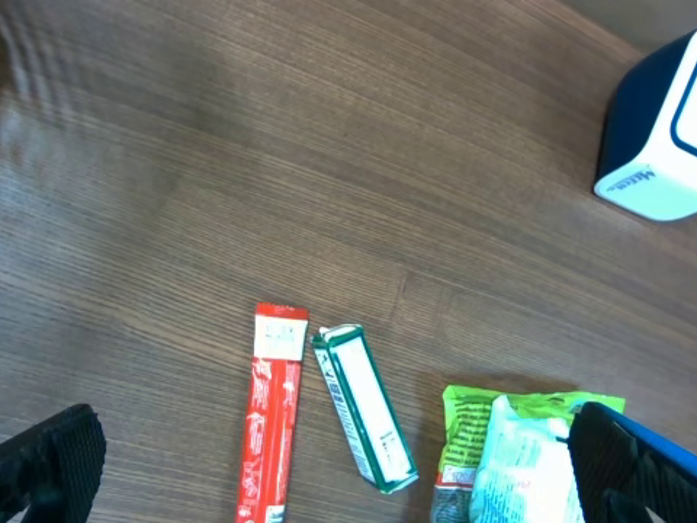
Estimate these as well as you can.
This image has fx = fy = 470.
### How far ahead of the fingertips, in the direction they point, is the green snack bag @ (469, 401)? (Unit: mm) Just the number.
166

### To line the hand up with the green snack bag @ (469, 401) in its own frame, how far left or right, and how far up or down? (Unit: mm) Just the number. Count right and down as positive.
85, 144

